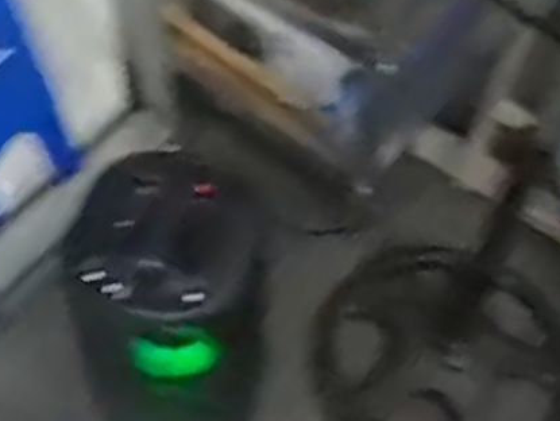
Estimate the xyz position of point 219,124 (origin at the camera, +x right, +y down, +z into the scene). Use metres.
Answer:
(-0.098, -0.138, 1.702)

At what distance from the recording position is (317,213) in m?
1.80

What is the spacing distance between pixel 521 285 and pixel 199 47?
672mm

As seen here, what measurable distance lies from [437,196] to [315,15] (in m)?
0.40

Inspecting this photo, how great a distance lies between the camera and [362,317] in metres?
1.66

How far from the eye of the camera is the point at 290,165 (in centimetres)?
174.3

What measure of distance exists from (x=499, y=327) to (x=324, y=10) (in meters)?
0.61

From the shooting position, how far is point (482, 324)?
5.736 feet

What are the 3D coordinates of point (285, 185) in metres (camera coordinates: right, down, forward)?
(0.009, -0.042, 1.770)

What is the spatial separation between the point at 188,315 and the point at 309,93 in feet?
1.84

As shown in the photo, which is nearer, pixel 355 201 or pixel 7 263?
pixel 7 263

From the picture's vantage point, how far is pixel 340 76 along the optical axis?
1.63 meters

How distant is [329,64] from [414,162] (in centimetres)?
26.5

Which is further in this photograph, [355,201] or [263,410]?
[355,201]

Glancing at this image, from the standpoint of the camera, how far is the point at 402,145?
1.74m

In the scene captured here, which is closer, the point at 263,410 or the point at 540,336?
the point at 263,410

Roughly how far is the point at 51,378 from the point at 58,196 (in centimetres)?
29.1

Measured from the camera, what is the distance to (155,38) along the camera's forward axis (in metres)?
1.59

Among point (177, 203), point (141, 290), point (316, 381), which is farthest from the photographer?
point (316, 381)

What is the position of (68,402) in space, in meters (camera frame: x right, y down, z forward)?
(-0.332, 0.301, 1.645)

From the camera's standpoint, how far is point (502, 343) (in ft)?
5.24

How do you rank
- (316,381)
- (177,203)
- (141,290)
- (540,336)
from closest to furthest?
(141,290) → (177,203) → (316,381) → (540,336)

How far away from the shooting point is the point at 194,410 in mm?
1569
